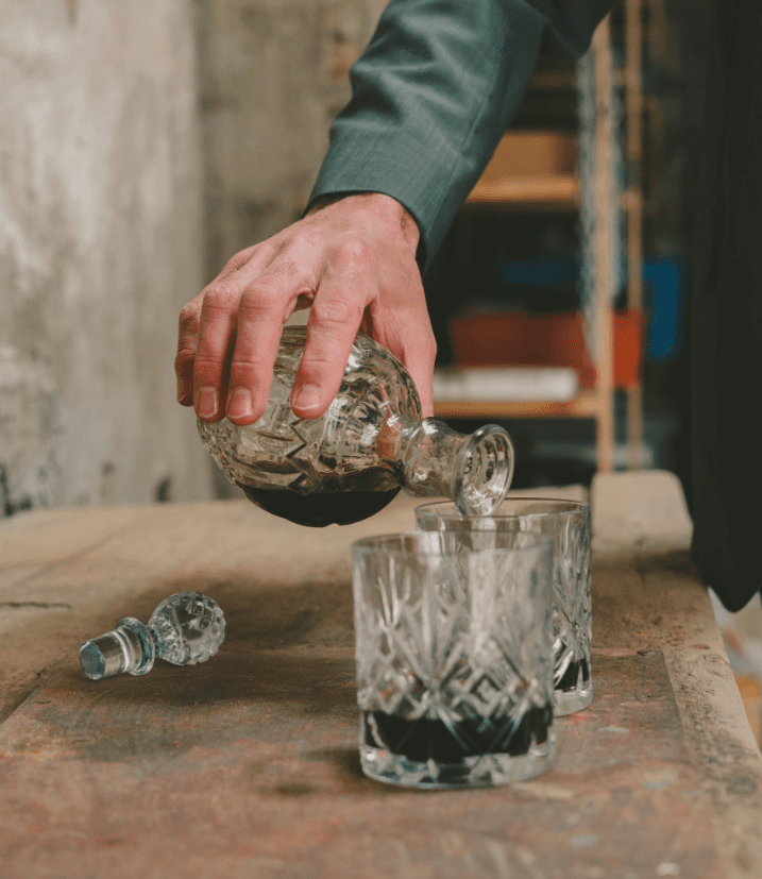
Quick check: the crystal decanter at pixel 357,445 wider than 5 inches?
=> no
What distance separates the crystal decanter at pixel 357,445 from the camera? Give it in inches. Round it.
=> approx. 31 inches
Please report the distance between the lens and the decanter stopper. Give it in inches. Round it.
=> approx. 31 inches
